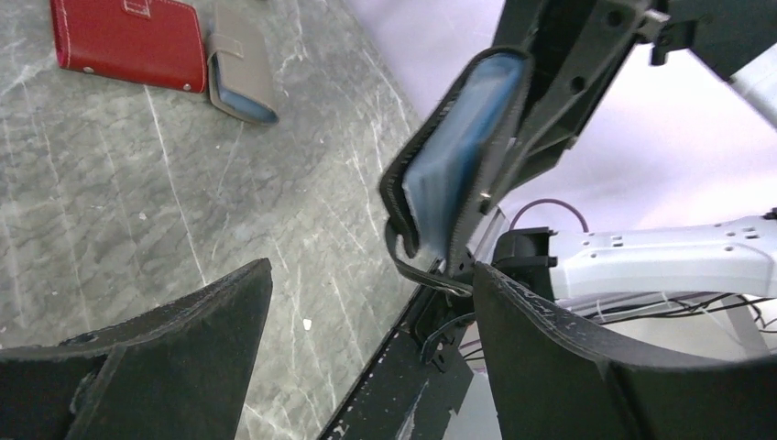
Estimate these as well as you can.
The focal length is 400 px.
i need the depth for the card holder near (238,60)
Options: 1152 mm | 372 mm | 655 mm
372 mm
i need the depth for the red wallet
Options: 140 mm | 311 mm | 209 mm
311 mm
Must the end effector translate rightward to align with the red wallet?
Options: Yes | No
No
